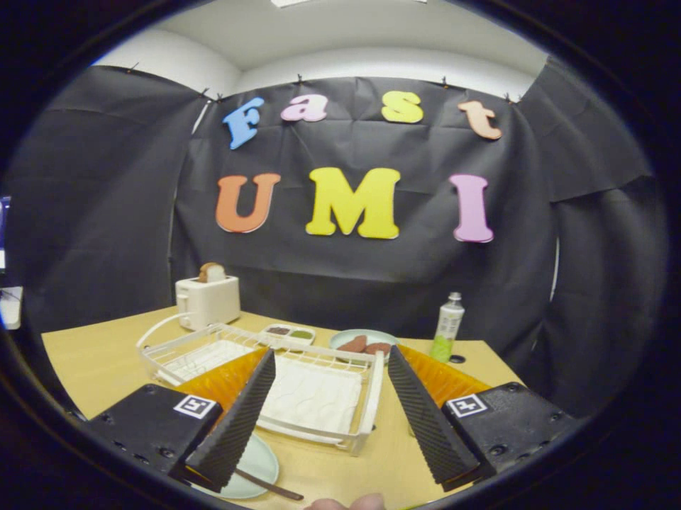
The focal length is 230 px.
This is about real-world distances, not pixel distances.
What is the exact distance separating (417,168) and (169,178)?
1229mm

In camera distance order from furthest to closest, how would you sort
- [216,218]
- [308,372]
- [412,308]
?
[216,218], [412,308], [308,372]

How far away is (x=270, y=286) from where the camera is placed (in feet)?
3.013

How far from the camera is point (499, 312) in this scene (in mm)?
736

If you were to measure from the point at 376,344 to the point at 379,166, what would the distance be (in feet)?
2.438

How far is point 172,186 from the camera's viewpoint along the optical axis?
935mm

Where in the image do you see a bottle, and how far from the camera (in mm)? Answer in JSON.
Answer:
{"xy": [447, 327], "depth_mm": 490}

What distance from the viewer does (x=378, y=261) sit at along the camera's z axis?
0.842 meters

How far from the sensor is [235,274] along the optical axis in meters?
0.949

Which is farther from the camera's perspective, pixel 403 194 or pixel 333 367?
pixel 403 194

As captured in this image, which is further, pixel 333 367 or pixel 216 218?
pixel 216 218

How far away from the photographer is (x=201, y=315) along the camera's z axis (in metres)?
0.555

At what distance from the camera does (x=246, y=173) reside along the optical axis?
3.068ft

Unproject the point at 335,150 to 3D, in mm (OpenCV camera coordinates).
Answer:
(-19, -509, 875)

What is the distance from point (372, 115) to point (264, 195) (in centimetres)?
64.8

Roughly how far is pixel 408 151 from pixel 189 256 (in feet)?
3.848

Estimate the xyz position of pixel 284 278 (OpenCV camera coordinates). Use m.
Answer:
(-0.229, 0.107, 0.908)

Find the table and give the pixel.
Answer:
(85, 361)

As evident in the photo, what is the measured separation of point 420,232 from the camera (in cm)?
81.4
